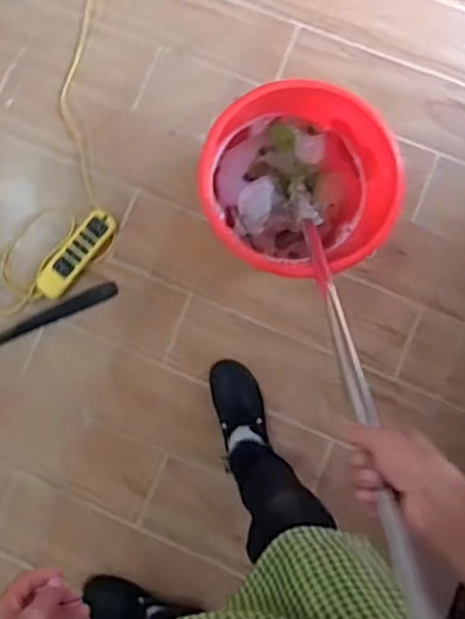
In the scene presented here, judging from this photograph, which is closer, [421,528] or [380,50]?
[421,528]

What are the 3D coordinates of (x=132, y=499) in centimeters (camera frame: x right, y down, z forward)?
(-20.1, 35.9, 122.5)

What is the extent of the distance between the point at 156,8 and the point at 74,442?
90.5 cm

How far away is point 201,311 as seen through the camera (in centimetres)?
122.9

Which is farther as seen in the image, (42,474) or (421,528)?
(42,474)

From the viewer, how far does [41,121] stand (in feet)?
3.774

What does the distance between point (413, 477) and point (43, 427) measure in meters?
0.859

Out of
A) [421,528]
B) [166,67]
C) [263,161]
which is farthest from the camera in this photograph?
[166,67]

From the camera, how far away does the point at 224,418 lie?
1.193m

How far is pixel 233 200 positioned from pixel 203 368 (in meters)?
0.361

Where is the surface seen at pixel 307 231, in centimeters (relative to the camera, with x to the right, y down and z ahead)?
(10.9, -12.2, 94.4)

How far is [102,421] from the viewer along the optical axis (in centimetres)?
121.7

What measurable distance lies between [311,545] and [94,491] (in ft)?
2.023

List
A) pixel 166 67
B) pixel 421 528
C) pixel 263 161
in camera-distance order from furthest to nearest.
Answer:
pixel 166 67 → pixel 263 161 → pixel 421 528

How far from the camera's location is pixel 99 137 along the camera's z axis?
1162 mm

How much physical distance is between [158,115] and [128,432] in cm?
63.7

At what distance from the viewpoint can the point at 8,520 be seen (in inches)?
47.15

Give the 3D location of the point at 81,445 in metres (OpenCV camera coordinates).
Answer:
(-0.303, 0.263, 1.216)

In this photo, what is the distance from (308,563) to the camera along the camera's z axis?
2.280ft

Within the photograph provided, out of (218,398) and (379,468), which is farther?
(218,398)

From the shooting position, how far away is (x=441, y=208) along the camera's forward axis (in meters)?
1.271

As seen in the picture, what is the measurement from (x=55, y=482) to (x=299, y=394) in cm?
50.5

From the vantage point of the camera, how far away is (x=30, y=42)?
3.760 ft
